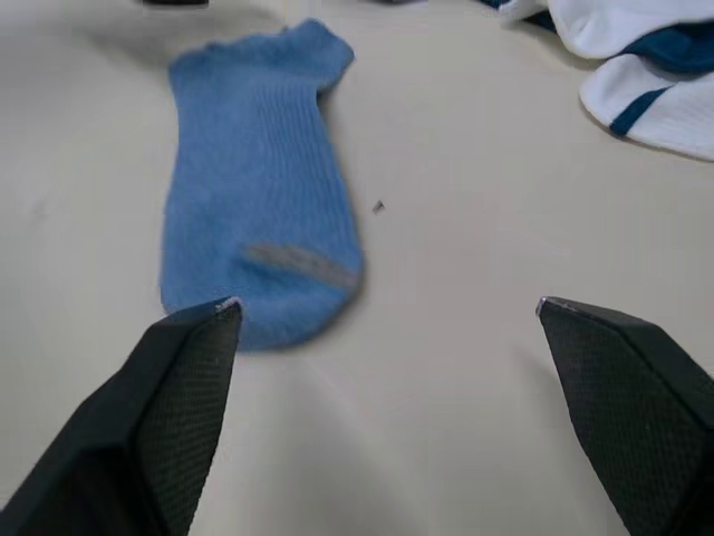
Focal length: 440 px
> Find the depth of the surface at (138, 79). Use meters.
I'd say 0.26 m.
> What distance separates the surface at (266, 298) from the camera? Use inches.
Roughly 6 in from the viewpoint.
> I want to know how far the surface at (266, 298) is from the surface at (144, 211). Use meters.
They're about 0.08 m apart.
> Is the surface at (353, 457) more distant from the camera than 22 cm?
no
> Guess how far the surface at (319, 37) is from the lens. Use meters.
Somewhere near 0.26 m.
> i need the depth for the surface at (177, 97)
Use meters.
I'd say 0.24 m.
